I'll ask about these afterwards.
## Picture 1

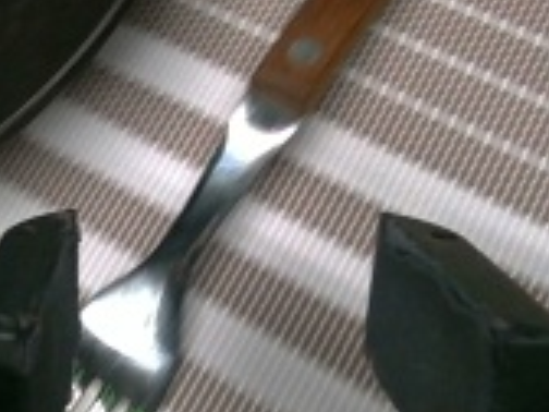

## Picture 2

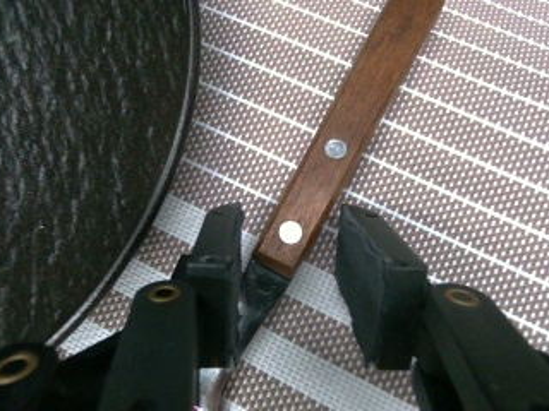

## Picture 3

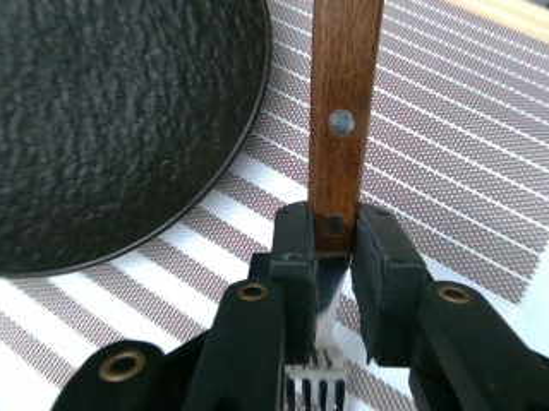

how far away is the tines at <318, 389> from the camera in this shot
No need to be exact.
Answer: 87 millimeters
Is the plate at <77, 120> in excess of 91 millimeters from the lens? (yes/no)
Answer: Yes
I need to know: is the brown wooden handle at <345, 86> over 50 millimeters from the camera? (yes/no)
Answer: Yes
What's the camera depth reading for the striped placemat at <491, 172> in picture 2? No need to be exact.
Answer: 119 millimeters
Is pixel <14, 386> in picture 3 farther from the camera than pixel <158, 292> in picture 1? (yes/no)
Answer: Yes
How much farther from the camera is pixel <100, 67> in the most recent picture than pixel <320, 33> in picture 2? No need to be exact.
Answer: 80 millimeters
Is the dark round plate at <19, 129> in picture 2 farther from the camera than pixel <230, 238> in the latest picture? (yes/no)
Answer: No
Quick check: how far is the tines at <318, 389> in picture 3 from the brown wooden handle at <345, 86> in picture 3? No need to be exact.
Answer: 69 millimeters
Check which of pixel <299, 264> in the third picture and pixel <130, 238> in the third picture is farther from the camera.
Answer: Pixel <130, 238> in the third picture
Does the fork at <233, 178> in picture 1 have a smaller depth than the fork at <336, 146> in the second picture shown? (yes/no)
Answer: No
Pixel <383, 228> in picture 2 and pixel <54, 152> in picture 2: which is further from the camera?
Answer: Pixel <54, 152> in picture 2
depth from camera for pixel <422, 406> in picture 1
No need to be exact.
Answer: 90 millimeters
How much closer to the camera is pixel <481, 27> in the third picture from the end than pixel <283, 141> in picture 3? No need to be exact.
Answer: 26 millimeters
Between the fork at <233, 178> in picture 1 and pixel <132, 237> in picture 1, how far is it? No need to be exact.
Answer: 24 millimeters
